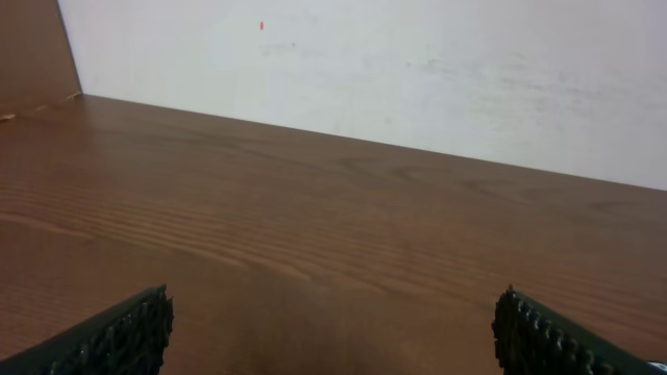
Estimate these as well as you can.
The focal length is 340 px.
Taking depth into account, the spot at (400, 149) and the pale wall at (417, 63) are 14.5 centimeters apart.
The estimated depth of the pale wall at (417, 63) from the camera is 53.8 centimeters.
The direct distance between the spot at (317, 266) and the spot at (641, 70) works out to 57.4 centimeters.
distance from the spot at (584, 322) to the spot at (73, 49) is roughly 83.5 centimeters
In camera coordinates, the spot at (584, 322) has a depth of 31.6 centimeters.
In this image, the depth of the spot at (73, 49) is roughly 59.0 centimeters.
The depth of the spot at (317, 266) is 33.5 centimeters.
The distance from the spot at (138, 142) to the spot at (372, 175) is 35.5 centimeters.
